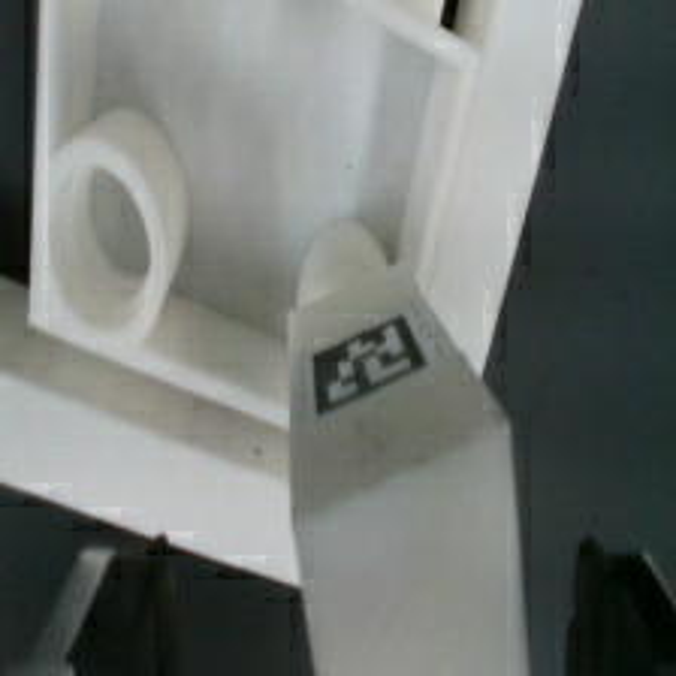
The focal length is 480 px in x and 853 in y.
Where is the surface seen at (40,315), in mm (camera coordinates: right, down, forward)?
(-80, -3, 127)

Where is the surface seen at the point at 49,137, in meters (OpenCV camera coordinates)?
(-0.073, -0.027, 0.119)

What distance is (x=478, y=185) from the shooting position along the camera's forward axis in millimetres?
126

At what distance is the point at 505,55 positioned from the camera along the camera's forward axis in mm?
119

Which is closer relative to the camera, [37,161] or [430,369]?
[430,369]

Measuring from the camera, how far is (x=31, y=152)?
0.14 metres

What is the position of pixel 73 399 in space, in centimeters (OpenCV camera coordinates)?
(-7.5, 1.1, 13.4)

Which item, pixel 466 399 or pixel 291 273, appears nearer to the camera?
pixel 466 399

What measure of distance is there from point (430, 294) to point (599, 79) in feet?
0.23

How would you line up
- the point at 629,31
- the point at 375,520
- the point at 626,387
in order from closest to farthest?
the point at 375,520, the point at 629,31, the point at 626,387

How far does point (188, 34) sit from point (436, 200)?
76mm

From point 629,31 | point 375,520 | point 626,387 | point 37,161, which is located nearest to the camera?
point 375,520

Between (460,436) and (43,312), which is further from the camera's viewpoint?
(43,312)

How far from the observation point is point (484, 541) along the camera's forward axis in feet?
0.23

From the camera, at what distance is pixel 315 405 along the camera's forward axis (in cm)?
8.8

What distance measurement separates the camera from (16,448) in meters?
0.14

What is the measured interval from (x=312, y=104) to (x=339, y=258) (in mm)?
28

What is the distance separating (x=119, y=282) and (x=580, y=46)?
14.8cm

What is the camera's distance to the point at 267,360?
15.2 cm

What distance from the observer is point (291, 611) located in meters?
0.19

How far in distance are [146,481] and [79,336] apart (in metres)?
0.03

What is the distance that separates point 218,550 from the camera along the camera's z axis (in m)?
0.15

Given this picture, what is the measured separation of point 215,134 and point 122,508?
0.227 ft
